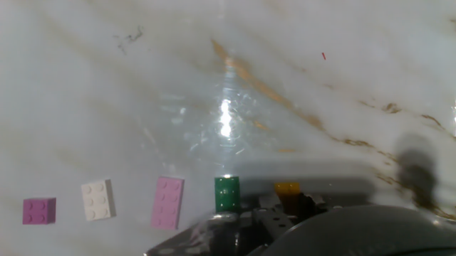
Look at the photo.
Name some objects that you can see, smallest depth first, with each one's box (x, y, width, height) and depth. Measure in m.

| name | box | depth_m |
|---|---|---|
| pink lego brick | [151, 177, 33, 53] | 0.208 |
| pink lego brick | [23, 198, 33, 27] | 0.208 |
| green lego brick | [214, 177, 27, 36] | 0.208 |
| white lego brick | [81, 180, 34, 41] | 0.209 |

